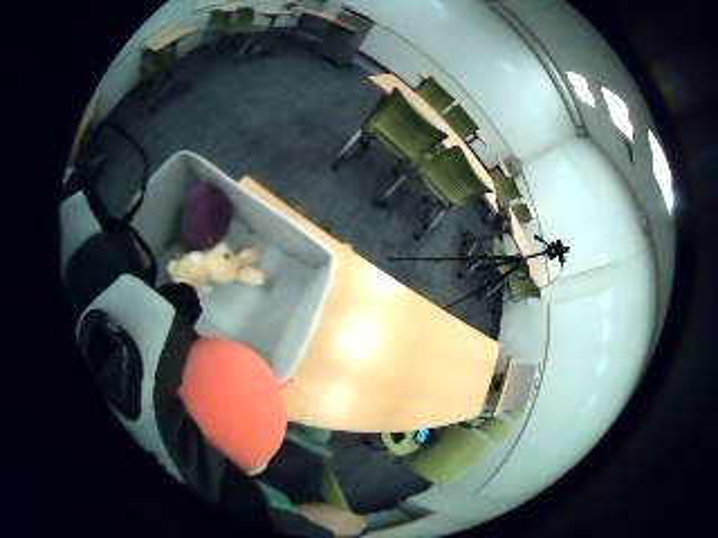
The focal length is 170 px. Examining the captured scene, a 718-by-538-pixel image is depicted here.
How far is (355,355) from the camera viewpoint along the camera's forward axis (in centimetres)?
38.5

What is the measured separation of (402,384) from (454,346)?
238 mm

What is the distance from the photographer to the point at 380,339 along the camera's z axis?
41.3 cm

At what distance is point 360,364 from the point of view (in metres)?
0.378

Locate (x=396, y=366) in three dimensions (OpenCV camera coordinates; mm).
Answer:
(87, 297, 414)

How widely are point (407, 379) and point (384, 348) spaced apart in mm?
135

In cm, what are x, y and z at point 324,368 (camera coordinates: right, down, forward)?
(-9.4, 25.7, 34.6)

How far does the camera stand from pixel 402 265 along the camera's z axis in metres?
1.476

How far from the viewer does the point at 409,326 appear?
45.7cm

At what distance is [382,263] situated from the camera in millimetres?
1391

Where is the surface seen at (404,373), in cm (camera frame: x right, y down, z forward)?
(11.6, 32.8, 42.0)

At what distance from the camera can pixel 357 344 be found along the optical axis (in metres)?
0.396

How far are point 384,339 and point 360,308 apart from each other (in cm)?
10.8

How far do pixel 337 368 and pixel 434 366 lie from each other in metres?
0.317

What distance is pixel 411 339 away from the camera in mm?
451

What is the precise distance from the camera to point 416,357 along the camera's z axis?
44.3 centimetres
